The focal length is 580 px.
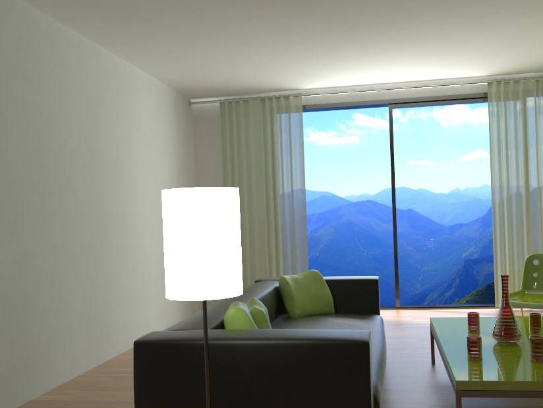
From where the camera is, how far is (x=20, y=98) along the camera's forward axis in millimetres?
3927

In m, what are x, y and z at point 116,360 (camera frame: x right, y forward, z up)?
(-1.29, 4.89, -1.30)

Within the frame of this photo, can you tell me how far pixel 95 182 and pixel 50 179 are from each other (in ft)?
2.10

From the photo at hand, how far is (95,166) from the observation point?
4852mm

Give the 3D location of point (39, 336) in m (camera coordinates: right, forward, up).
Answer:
(-1.56, 3.98, -0.89)

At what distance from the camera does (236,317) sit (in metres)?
2.69

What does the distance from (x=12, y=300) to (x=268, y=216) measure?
146 inches

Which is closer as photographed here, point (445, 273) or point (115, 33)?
point (115, 33)

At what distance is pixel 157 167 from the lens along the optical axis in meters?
6.13

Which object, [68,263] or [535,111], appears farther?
[535,111]

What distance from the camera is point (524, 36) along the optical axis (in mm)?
5086

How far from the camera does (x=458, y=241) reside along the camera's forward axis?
41.2 feet

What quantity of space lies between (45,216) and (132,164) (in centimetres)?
152

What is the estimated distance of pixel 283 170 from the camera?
698cm

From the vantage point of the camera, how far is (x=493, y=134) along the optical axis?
6.54 metres

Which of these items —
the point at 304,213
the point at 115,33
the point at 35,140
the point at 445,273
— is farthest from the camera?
the point at 445,273

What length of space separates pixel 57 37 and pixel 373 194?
9469 mm

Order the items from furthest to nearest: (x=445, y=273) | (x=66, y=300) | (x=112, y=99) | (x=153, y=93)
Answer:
(x=445, y=273), (x=153, y=93), (x=112, y=99), (x=66, y=300)

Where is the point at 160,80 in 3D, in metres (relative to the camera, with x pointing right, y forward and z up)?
(-1.17, 6.28, 1.31)

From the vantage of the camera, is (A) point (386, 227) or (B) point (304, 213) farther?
(A) point (386, 227)

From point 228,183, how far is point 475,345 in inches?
178

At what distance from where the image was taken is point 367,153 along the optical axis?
513 inches

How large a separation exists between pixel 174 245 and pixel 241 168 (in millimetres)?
5052
